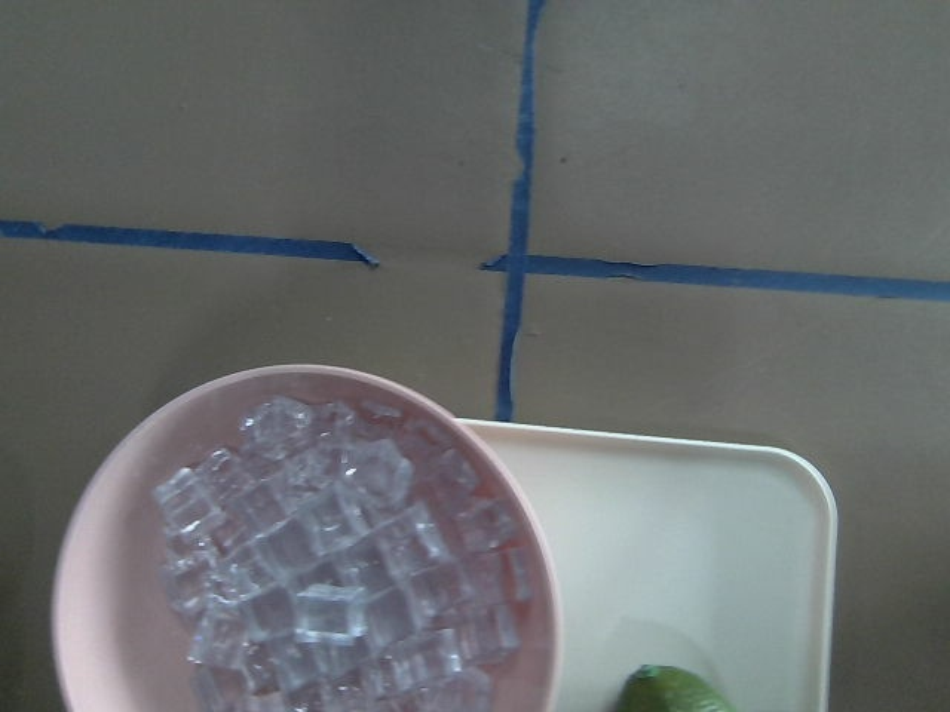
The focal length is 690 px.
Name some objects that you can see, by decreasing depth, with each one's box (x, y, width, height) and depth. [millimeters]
white tray: [465, 420, 372, 292]; 351 mm
clear ice cube: [189, 602, 57, 67]; 319 mm
clear ice cube: [194, 448, 61, 53]; 317 mm
clear ice cube: [227, 479, 61, 54]; 317 mm
clear ice cube: [239, 586, 56, 55]; 315 mm
clear ice cube: [264, 635, 55, 61]; 315 mm
clear ice cube: [255, 519, 63, 59]; 313 mm
clear ice cube: [297, 484, 71, 69]; 312 mm
clear ice cube: [334, 534, 61, 61]; 312 mm
clear ice cube: [295, 584, 72, 60]; 312 mm
clear ice cube: [240, 396, 73, 64]; 311 mm
clear ice cube: [344, 439, 69, 73]; 311 mm
clear ice cube: [374, 501, 77, 77]; 311 mm
clear ice cube: [407, 561, 65, 59]; 311 mm
clear ice cube: [365, 587, 54, 64]; 311 mm
clear ice cube: [454, 604, 66, 61]; 308 mm
clear ice cube: [426, 449, 53, 66]; 308 mm
clear ice cube: [456, 498, 62, 54]; 305 mm
pink bowl: [52, 365, 509, 347]; 304 mm

